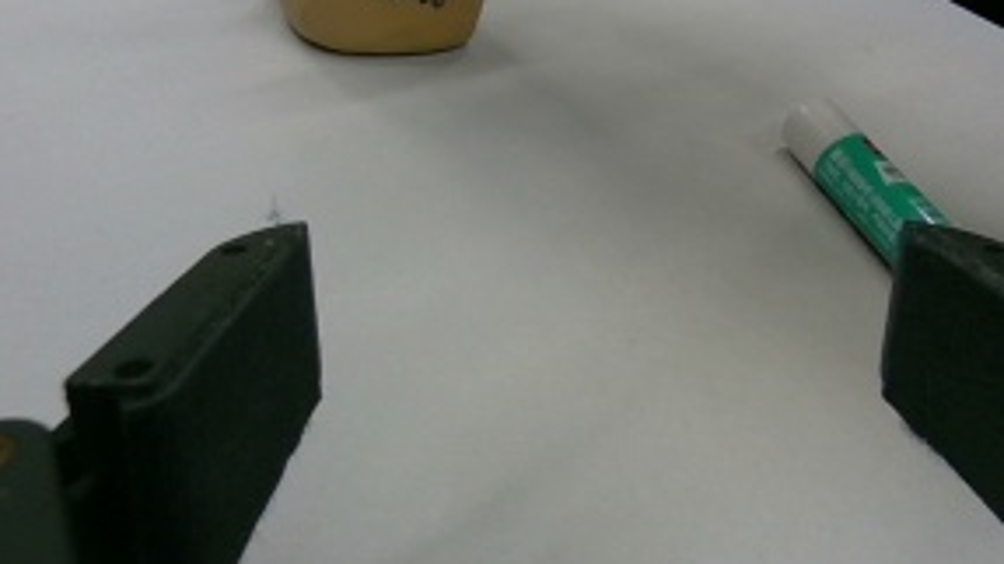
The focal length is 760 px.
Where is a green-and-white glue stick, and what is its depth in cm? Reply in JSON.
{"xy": [858, 180], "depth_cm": 28.2}
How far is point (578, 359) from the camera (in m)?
0.210
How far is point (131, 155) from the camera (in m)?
0.228
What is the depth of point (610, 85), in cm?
33.2
